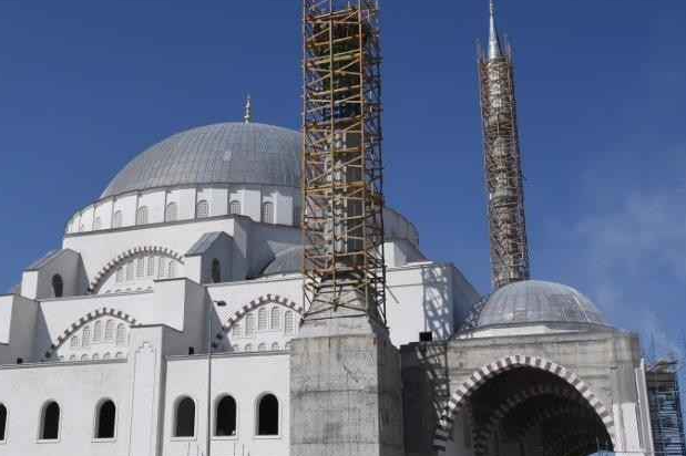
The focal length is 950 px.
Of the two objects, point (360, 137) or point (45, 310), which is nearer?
point (360, 137)

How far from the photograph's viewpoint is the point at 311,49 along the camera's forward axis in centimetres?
2929

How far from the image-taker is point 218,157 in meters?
37.8

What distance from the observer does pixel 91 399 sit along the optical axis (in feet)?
92.1

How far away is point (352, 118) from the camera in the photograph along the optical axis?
91.9 ft

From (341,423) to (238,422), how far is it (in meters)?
3.43

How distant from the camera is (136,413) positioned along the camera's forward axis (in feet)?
89.4

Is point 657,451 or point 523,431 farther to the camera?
point 523,431

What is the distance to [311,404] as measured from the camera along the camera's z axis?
24.9 meters

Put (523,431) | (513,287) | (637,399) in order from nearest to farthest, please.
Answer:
(637,399), (513,287), (523,431)

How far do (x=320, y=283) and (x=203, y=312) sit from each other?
6.20 metres

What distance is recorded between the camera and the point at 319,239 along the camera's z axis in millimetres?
27868

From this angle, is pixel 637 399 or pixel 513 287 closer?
pixel 637 399

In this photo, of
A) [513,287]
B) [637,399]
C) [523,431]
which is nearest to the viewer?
[637,399]

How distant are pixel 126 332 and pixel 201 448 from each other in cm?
680

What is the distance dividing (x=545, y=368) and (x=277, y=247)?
12583 millimetres

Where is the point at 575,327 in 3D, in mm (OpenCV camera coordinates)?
(6716, 2876, 28497)

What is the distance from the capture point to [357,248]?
1077 inches

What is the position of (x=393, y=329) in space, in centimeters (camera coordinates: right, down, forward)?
(157, 320, 3042)

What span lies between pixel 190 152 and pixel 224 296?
8990 millimetres

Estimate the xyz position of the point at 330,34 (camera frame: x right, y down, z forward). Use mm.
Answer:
(-390, -5868, 28787)

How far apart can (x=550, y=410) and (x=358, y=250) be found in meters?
12.0

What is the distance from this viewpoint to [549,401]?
3441 cm
